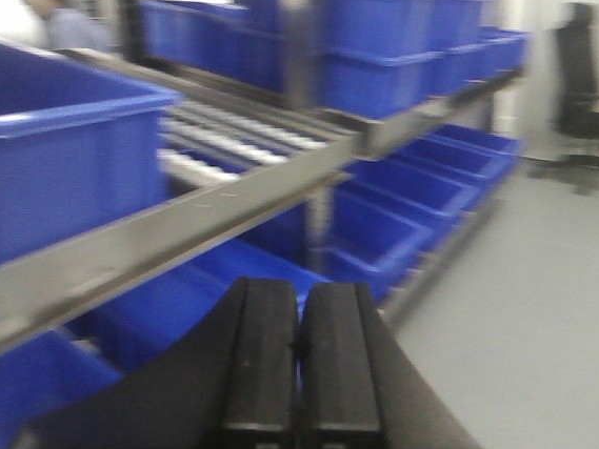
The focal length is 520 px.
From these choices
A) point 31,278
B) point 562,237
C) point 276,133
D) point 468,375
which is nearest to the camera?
point 31,278

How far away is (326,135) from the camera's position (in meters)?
1.089

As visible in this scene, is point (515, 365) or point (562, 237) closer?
point (515, 365)

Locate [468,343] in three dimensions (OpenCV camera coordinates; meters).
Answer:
(0.595, 0.416, 1.882)

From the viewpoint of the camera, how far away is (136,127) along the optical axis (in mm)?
614

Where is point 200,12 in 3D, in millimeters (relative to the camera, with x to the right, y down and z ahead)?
(-273, -587, 1401)

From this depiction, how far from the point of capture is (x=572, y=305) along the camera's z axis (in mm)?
2081

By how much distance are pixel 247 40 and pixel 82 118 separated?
903 mm

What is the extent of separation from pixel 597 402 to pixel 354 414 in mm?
1821

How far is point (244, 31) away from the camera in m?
1.357

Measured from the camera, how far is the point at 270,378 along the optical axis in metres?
0.086

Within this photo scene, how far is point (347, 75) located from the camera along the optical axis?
126.9cm

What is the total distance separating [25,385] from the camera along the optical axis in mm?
952

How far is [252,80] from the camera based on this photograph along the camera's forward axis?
4.603 feet

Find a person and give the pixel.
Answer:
[54, 17]

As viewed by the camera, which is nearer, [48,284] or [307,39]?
[48,284]

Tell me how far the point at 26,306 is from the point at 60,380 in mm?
505
